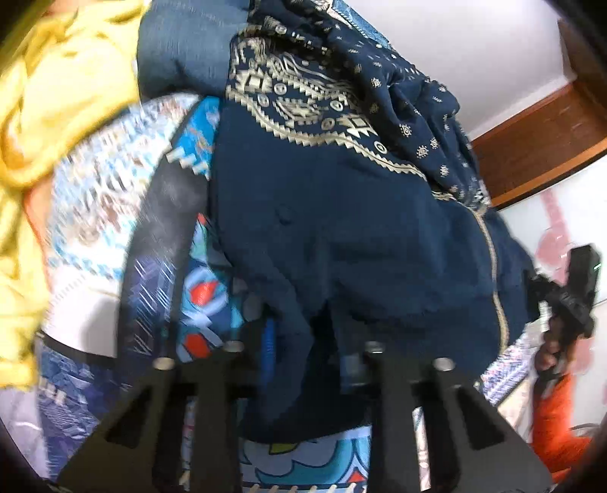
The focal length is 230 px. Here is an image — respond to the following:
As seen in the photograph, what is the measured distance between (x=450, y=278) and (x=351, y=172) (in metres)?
0.09

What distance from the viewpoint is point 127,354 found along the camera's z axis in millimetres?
77

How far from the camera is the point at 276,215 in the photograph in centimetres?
12.0

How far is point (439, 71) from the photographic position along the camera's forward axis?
1156mm

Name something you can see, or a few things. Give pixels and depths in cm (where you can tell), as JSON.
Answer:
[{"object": "geometric border band", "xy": [303, 105]}, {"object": "navy garment", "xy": [340, 227], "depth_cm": 11.7}]

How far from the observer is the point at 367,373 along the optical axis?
65 mm

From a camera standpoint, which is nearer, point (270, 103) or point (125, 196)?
point (125, 196)

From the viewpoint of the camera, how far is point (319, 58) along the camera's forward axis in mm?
193

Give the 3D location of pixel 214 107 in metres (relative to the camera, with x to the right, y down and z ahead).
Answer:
(-0.073, -0.111, 0.156)

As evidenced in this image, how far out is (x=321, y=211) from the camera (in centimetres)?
12.3

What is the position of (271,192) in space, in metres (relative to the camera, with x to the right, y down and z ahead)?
(-0.018, -0.028, 0.125)

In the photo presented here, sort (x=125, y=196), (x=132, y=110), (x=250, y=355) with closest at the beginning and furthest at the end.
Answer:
1. (x=250, y=355)
2. (x=125, y=196)
3. (x=132, y=110)

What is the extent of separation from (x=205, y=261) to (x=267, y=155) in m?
0.07

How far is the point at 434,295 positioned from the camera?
109 mm

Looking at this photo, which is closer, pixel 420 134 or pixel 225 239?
pixel 225 239

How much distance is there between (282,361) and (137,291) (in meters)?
0.08

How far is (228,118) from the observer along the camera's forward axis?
0.453 feet

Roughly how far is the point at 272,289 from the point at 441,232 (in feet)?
0.35
